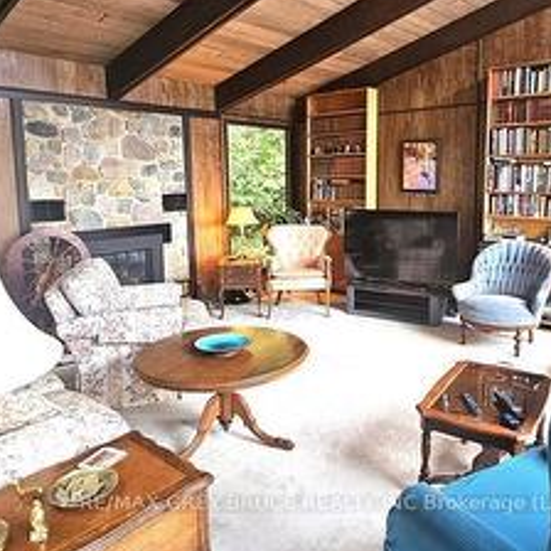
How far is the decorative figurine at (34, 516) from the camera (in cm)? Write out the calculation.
Opposite edges: (20, 480), (38, 544)
Actual size ≈ 16.0 cm
Size in pixels = √((38 − 20)² + (544 − 480)²) = 66 px
Focal length ≈ 490 px
Distance = focal length × actual size ÷ size in pixels = 490 × 16.0 ÷ 66 = 118.8 cm
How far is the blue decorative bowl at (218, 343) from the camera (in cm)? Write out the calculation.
Opposite edges: (192, 347), (250, 340)
Actual size ≈ 31.3 cm
Size in pixels = √((250 − 192)² + (347 − 340)²) = 58 px
Distance = focal length × actual size ÷ size in pixels = 490 × 31.3 ÷ 58 = 264.4 cm
